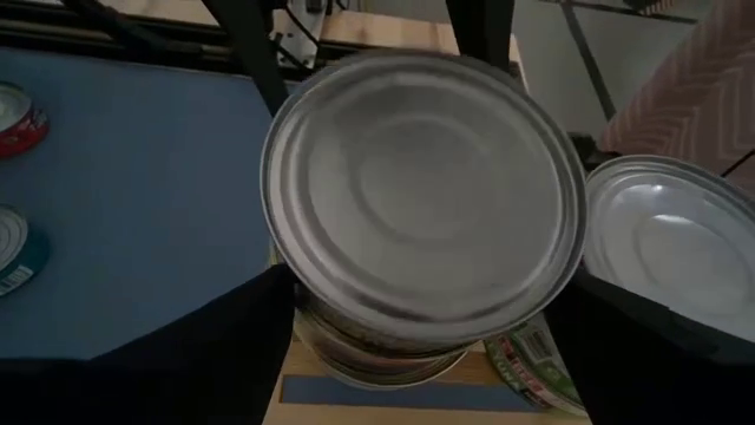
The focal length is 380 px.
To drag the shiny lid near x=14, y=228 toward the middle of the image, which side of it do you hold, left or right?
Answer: right
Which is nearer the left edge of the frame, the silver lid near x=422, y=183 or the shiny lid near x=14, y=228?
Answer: the shiny lid
